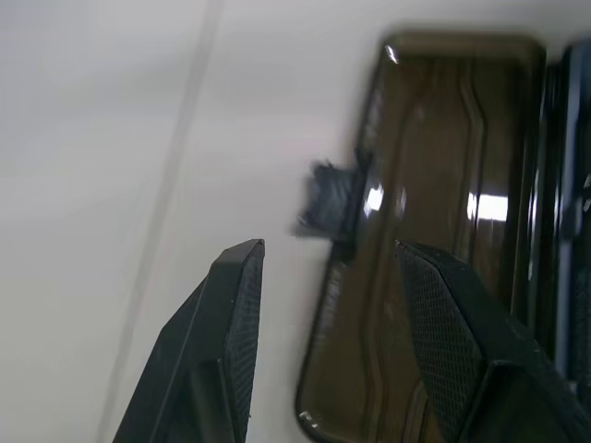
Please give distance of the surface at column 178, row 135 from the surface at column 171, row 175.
About 2.4 centimeters.
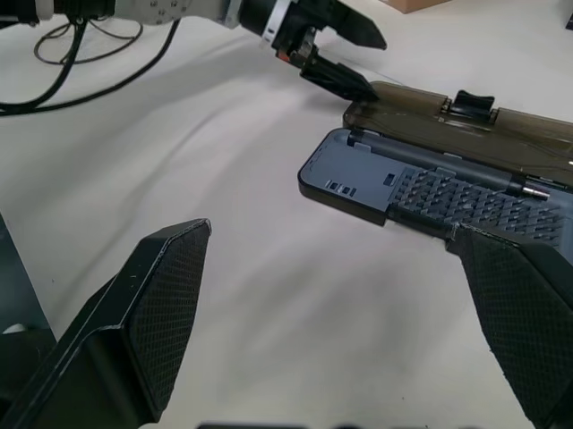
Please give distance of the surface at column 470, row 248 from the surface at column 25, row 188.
About 37.8 centimeters.
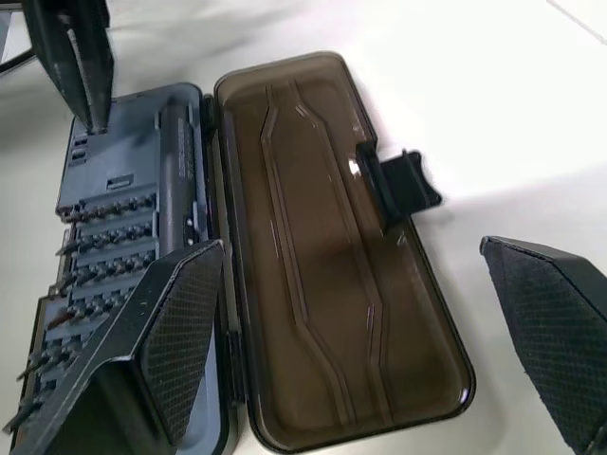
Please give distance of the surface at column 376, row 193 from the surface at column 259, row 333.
About 8.5 centimeters.
